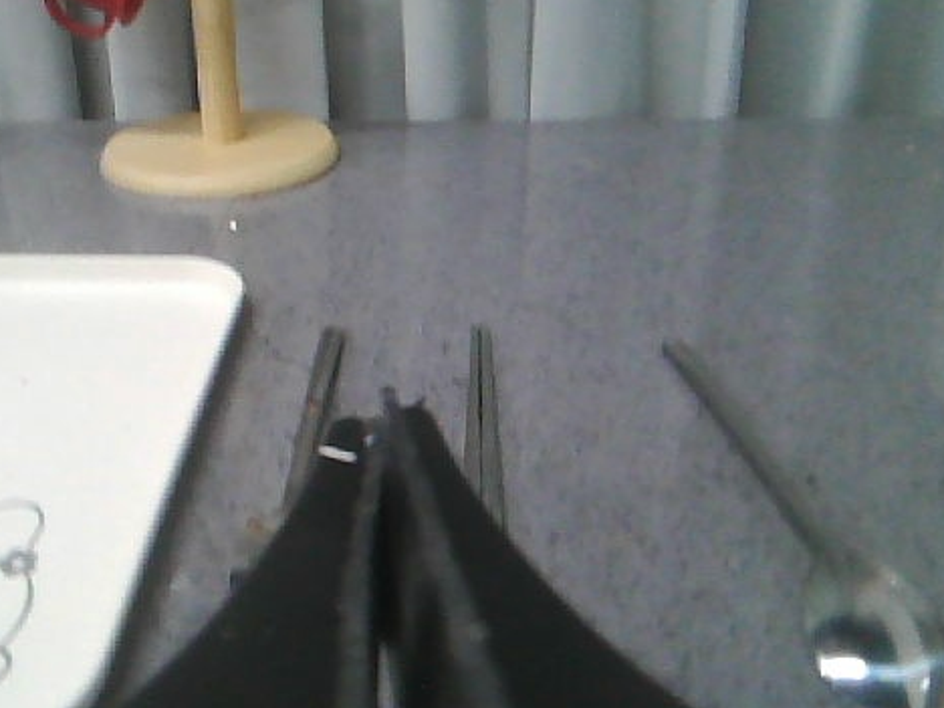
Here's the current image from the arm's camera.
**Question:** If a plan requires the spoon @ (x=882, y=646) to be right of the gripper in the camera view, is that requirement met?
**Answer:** yes

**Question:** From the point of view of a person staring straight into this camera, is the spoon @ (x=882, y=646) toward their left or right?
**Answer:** left

